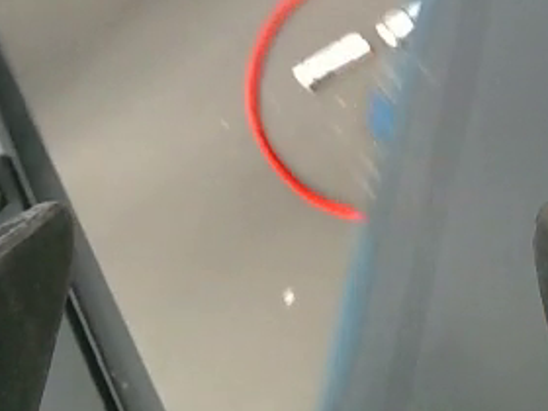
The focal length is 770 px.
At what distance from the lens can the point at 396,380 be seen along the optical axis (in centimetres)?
19.5

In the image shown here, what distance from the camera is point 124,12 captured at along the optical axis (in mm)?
654

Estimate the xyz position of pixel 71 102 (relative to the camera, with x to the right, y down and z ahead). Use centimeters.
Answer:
(-17.2, -8.8, 65.7)

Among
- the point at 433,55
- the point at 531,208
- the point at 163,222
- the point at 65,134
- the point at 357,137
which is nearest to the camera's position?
the point at 531,208

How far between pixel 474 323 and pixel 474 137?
0.05 m

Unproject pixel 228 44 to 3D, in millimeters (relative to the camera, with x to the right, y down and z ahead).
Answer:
(-36, -128, 603)

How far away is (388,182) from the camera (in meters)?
0.21

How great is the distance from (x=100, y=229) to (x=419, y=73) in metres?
0.45

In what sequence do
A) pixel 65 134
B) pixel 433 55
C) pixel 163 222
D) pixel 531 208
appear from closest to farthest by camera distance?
pixel 531 208 < pixel 433 55 < pixel 163 222 < pixel 65 134

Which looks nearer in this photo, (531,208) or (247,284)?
(531,208)

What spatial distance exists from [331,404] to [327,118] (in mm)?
371

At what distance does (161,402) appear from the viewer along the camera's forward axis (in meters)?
0.56

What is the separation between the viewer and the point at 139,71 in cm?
63.4

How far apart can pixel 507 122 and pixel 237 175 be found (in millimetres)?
391

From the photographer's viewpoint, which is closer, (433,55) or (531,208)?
(531,208)

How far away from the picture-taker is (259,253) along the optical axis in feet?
1.82

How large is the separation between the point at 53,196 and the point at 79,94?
88 millimetres

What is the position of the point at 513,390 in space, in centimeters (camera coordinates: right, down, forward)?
(5.6, 4.3, 18.1)

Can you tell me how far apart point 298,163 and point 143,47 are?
181mm

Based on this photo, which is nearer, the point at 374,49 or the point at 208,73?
the point at 374,49

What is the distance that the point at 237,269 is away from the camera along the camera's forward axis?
560 mm

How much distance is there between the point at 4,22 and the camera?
0.71m

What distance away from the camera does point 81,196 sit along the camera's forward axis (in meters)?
0.63
